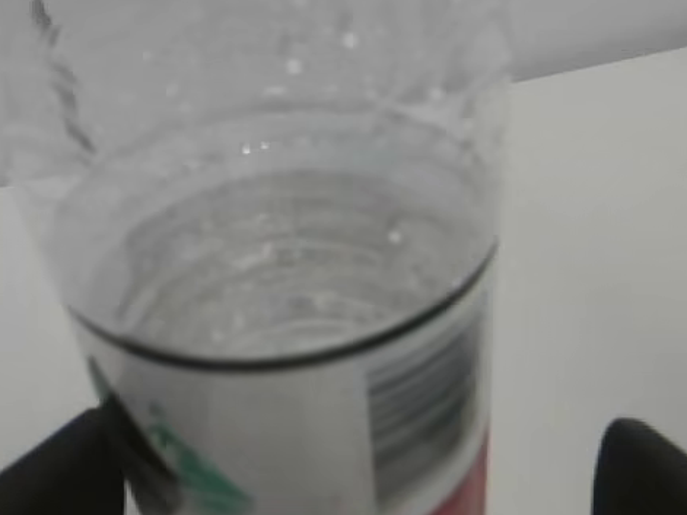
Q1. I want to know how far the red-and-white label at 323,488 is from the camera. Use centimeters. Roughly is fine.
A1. 9 cm or so.

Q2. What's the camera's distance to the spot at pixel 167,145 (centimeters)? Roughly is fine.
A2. Its depth is about 41 cm.

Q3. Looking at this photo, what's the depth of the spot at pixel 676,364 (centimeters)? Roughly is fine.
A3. 23 cm, roughly.

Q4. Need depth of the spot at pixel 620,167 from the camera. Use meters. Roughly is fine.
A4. It's roughly 0.34 m from the lens.

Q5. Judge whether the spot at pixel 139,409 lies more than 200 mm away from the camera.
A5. nope

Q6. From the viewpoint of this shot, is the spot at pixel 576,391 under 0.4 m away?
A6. yep

